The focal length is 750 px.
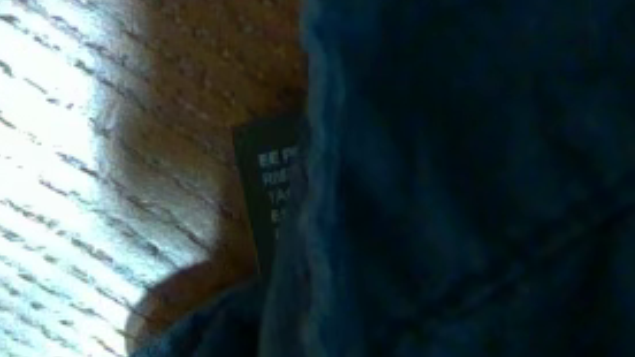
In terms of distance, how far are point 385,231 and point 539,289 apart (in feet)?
0.08

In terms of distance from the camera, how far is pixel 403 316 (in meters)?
0.10

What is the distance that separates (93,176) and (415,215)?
0.131ft

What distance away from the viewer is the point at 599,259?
0.10 m

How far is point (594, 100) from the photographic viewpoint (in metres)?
0.10

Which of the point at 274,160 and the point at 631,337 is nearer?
the point at 274,160

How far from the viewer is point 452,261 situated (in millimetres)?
98

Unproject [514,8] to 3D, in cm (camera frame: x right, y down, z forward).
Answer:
(2.2, -1.9, 9.0)

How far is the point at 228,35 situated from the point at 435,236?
38mm

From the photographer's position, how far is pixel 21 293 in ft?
0.29

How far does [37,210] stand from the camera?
0.273 feet

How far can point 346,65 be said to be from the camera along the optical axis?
0.09m

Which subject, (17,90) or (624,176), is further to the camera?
(624,176)

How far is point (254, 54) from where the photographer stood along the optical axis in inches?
3.07

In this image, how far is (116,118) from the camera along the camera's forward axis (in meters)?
0.08

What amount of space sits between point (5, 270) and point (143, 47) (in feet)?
0.11

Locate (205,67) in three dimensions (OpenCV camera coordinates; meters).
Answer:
(-0.012, -0.011, 0.078)

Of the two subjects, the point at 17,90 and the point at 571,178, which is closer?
the point at 17,90

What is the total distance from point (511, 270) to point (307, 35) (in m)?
0.04

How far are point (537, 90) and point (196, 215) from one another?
0.04 metres

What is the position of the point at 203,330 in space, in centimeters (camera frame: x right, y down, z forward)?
(-1.4, 1.9, 9.1)
